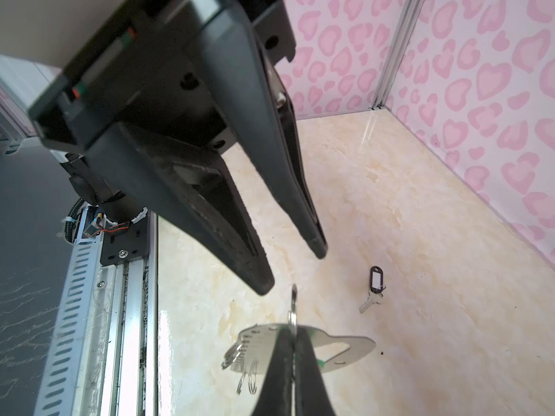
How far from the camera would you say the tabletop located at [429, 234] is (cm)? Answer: Roughly 46.1 centimeters from the viewpoint.
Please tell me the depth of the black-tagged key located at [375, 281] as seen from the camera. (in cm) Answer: The depth is 39.4 centimeters.
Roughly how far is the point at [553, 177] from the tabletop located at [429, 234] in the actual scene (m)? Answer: Roughly 0.254 meters in a straight line.
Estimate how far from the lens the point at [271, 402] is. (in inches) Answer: Somewhere near 2.4 inches.
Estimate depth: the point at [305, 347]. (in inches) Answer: The point at [305, 347] sits about 3.2 inches away.
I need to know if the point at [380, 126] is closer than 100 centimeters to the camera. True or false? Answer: True
